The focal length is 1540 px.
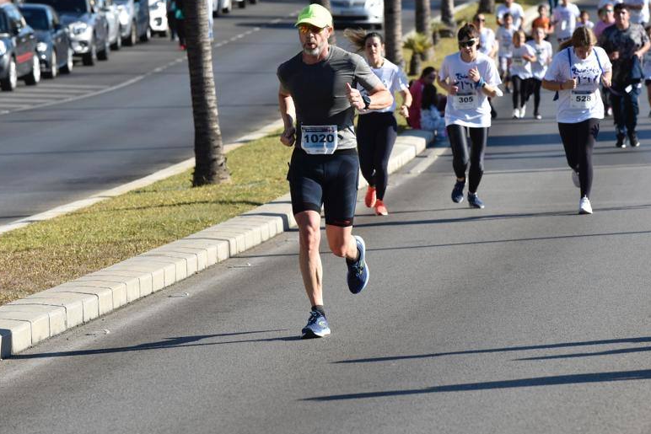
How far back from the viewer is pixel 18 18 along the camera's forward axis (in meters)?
33.3

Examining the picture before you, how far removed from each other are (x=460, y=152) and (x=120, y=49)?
28.4m

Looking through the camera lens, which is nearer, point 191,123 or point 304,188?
point 304,188

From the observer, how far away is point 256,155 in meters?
21.0

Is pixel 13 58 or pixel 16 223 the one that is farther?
pixel 13 58

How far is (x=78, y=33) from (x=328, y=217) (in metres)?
29.1

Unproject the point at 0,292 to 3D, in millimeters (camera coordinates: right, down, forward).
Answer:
(-2228, 520, 10642)

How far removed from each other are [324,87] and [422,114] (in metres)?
14.3

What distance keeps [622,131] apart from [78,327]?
1272 cm

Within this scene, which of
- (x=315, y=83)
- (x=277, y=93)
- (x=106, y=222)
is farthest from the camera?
(x=277, y=93)

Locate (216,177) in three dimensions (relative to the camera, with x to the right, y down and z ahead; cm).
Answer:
(-127, -46, 1792)

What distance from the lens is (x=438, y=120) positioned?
925 inches

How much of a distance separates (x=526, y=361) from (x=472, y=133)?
23.3ft

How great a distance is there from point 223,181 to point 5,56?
15600 millimetres

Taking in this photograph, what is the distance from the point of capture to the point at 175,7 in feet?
132

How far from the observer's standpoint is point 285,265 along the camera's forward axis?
12485 mm

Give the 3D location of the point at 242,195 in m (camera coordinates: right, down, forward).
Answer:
(-0.88, -0.22, 16.38)

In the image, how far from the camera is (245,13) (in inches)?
2038

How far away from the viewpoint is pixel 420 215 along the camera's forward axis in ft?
50.4

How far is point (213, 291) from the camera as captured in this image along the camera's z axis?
36.9ft

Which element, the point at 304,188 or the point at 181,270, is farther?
the point at 181,270

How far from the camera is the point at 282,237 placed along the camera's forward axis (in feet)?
46.7

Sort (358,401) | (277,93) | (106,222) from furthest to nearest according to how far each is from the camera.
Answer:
(277,93) > (106,222) > (358,401)
